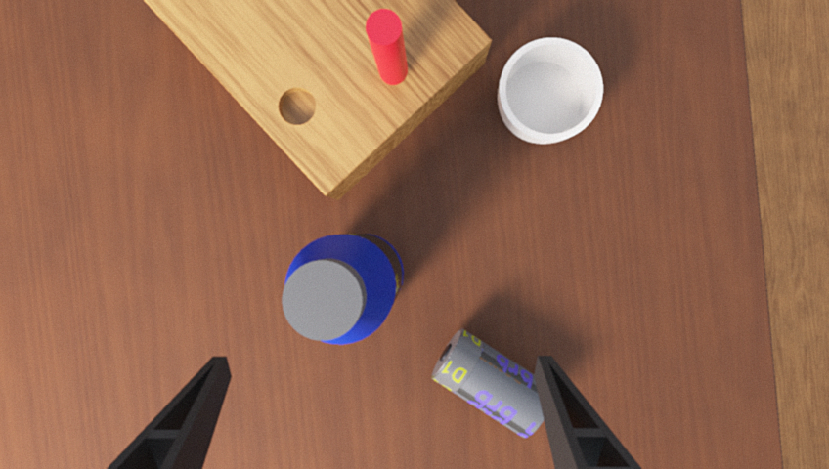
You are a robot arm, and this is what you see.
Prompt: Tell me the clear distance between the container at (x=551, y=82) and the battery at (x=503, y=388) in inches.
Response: 4

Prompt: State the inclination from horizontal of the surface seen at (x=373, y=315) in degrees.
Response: 65

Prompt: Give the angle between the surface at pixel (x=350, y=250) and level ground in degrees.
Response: 65

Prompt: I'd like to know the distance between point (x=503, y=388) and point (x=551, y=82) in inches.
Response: 7

